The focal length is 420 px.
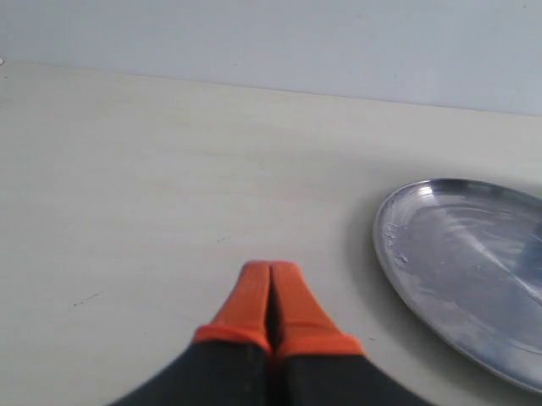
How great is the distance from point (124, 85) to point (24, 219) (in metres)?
0.30

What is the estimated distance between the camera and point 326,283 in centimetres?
33.9

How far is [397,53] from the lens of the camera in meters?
0.63

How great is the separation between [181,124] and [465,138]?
1.293ft

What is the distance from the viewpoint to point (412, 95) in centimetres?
67.4

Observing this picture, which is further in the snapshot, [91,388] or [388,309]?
[388,309]

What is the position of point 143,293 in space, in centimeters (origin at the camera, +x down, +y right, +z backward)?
(8.1, -9.3, -31.1)

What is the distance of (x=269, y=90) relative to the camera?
658mm

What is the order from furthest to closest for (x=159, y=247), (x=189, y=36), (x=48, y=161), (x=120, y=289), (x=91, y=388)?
(x=189, y=36) > (x=48, y=161) > (x=159, y=247) > (x=120, y=289) > (x=91, y=388)

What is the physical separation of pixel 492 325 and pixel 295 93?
44.1cm

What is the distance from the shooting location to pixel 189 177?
44.0 centimetres

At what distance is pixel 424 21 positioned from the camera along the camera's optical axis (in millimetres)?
608

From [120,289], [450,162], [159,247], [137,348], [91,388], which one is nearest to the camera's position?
[91,388]

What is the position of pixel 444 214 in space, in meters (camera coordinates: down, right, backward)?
(0.031, 0.177, -0.425)

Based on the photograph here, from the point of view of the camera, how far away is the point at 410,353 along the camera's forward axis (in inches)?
11.60

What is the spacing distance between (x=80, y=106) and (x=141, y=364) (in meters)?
0.38

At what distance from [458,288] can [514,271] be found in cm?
6.6

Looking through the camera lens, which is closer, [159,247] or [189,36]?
[159,247]

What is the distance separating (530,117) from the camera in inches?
27.02

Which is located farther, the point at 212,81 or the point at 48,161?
the point at 212,81

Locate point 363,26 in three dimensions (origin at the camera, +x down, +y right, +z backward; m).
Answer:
(-0.229, 0.137, -0.609)

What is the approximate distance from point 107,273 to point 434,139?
1.500ft

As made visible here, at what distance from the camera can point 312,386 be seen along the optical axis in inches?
2.48
